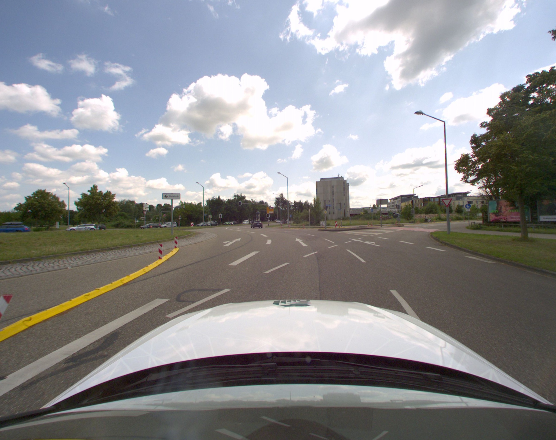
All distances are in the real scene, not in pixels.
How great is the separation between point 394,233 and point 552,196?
17832mm

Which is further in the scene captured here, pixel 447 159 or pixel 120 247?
pixel 447 159

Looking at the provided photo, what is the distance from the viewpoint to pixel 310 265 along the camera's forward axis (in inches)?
272

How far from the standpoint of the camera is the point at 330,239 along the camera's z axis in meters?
15.1

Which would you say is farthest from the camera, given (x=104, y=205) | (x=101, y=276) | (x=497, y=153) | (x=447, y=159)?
(x=104, y=205)

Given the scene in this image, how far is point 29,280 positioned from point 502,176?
2183cm

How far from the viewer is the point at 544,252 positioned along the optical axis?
28.1 ft

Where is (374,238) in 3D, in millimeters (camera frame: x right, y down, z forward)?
(6567, 1209, 15029)

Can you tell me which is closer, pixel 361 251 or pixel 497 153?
pixel 361 251

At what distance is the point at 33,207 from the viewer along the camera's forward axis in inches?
1908

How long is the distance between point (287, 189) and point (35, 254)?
124 ft

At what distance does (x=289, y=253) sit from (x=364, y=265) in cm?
317

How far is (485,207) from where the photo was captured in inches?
1105

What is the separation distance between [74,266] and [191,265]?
344 centimetres

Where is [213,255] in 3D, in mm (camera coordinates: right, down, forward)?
(-2424, 1328, 8729)

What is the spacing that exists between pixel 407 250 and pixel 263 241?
7776mm

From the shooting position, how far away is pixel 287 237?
17.0 m

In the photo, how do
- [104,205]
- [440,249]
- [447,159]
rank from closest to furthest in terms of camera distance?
[440,249] < [447,159] < [104,205]

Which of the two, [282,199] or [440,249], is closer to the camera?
[440,249]

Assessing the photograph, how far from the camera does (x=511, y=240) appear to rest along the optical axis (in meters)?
12.6

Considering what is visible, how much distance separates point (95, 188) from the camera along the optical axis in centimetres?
5475

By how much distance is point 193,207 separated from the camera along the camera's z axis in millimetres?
74716

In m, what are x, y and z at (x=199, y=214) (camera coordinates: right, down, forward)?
(-25.65, -1.74, 75.57)
